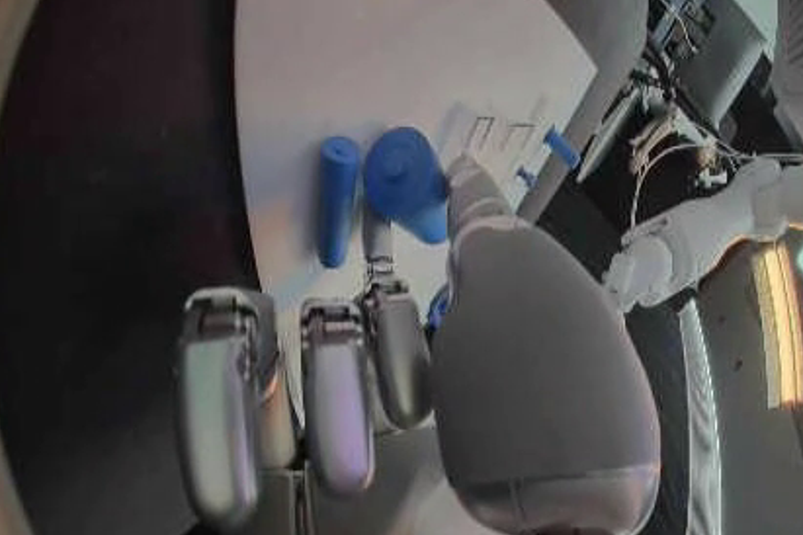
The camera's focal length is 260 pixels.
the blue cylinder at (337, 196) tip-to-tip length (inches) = 1.8
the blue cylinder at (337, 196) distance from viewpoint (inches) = 3.5
